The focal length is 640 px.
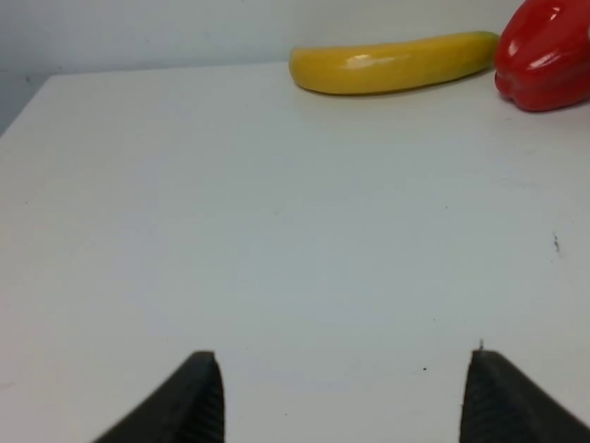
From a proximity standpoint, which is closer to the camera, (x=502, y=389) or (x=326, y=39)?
(x=502, y=389)

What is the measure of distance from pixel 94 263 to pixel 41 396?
8.9cm

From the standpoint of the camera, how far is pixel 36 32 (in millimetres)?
538

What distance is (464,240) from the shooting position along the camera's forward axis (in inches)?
13.60

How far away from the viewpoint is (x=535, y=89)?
0.424 m

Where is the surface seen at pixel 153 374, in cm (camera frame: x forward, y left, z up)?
(29.6, 6.5, -7.0)

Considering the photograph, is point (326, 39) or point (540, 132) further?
point (326, 39)

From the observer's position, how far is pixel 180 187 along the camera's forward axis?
41.4cm

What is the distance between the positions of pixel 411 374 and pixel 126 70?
15.51 inches

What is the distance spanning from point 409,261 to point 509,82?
6.75 inches

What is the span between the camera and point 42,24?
1.746 ft

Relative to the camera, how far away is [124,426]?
0.089 meters

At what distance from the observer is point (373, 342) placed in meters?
0.296

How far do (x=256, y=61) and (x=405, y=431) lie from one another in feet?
1.229

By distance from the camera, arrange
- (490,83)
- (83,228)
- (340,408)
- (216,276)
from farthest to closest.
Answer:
(490,83), (83,228), (216,276), (340,408)

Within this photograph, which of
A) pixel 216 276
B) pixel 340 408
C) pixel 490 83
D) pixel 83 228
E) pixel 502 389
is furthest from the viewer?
pixel 490 83

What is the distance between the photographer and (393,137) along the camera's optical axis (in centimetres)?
43.6

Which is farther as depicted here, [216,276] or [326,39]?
[326,39]

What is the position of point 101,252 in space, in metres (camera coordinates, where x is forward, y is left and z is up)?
(0.370, 0.110, -0.018)

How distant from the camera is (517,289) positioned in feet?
1.027

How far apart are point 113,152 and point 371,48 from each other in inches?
7.82

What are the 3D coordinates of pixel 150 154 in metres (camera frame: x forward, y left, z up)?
(0.450, 0.100, 0.047)

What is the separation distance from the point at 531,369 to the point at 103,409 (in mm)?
189
